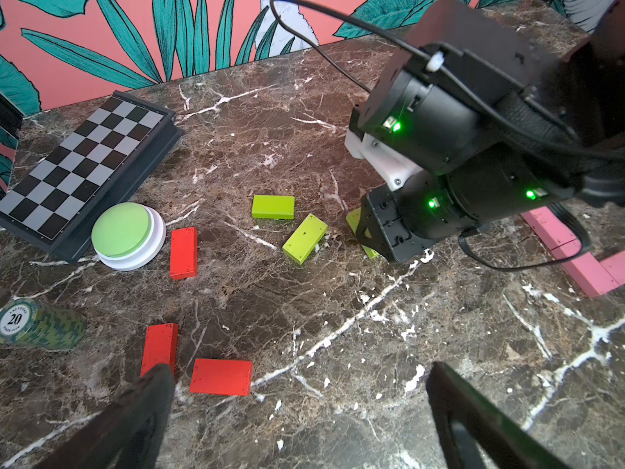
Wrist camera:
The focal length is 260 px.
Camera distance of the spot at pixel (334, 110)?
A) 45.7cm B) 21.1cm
A) 45.7cm
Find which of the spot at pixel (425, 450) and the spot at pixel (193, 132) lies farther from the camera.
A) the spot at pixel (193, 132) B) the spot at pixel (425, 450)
A) the spot at pixel (193, 132)
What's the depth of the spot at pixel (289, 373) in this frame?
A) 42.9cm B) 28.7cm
B) 28.7cm
